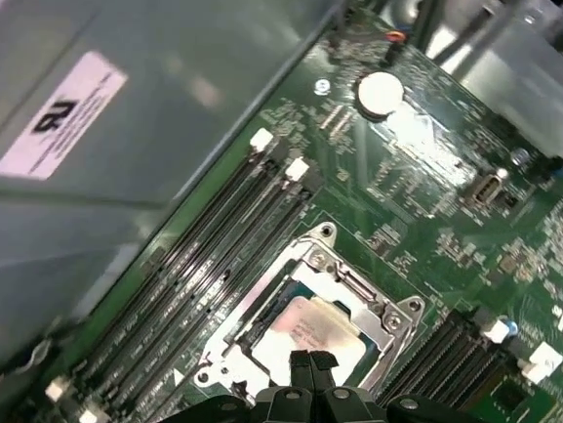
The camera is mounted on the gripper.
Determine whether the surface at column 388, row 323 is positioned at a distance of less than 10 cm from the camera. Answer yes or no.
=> no
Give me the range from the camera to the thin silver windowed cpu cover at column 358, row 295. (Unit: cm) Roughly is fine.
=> 18
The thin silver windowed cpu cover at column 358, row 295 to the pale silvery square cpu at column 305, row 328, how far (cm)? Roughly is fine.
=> 3
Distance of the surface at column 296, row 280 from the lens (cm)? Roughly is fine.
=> 18
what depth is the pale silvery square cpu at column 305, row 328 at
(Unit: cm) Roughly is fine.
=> 18
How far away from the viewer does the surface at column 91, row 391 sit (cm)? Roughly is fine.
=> 18
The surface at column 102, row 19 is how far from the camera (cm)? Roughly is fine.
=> 7
